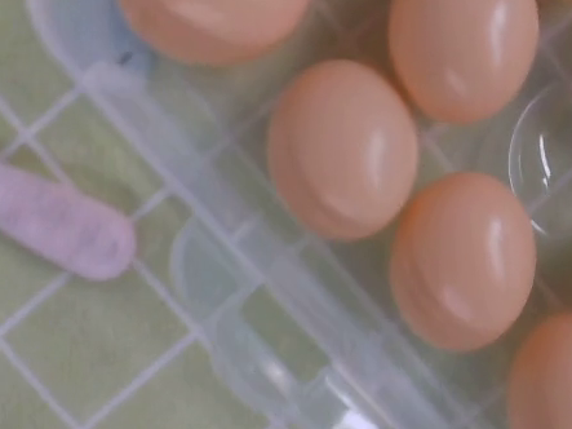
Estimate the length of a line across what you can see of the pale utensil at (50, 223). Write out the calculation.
True size ≈ 2.6 cm
Opposite edges: (34, 253), (73, 186)
Size in the image = √((73 - 34)² + (253 - 186)²) = 78 px
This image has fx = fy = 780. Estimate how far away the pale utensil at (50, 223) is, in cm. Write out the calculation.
Depth = focal length × true size / size in the image = 780 × 2.6 / 78 = 26.0 cm
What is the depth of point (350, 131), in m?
0.22
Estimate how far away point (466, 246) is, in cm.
22.6
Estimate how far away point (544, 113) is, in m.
0.26
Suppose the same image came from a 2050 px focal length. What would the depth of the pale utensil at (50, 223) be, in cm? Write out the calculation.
Depth = focal length × true size / size in the image = 2050 × 2.6 / 78 = 68.3 cm
